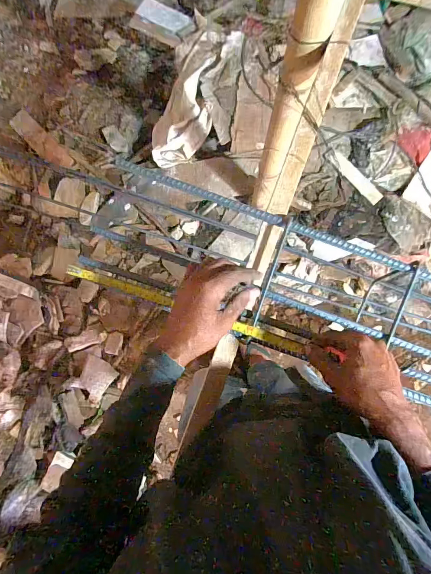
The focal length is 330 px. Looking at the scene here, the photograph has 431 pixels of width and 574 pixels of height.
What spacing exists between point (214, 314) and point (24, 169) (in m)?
1.546

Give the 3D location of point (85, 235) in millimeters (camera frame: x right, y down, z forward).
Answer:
(-587, -230, 1494)

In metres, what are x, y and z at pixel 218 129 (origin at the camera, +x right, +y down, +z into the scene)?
(0.010, -0.617, 1.330)

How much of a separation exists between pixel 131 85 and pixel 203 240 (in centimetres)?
81.8

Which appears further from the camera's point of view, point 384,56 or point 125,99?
point 125,99

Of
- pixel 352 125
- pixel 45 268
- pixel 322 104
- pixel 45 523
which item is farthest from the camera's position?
pixel 45 268

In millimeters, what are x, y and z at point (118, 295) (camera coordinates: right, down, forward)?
(-424, 41, 1426)

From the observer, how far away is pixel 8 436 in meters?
1.285

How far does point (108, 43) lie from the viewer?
1591mm

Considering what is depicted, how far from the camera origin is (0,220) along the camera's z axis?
1.500 meters

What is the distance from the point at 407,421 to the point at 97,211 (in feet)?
4.784

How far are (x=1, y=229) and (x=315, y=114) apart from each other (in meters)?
1.483

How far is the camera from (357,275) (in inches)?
51.95

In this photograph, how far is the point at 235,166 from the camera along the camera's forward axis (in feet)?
4.452

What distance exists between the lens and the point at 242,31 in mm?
1254

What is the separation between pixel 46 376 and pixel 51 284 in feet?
1.316

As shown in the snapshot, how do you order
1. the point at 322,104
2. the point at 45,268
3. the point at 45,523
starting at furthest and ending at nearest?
the point at 45,268
the point at 322,104
the point at 45,523

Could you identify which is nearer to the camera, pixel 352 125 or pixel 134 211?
pixel 352 125

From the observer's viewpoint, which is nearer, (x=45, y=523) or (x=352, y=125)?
(x=45, y=523)

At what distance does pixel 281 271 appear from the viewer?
53.55 inches

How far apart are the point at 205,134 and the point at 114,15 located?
0.848 meters

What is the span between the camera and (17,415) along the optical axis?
1.307 metres

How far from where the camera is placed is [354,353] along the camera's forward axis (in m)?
0.412
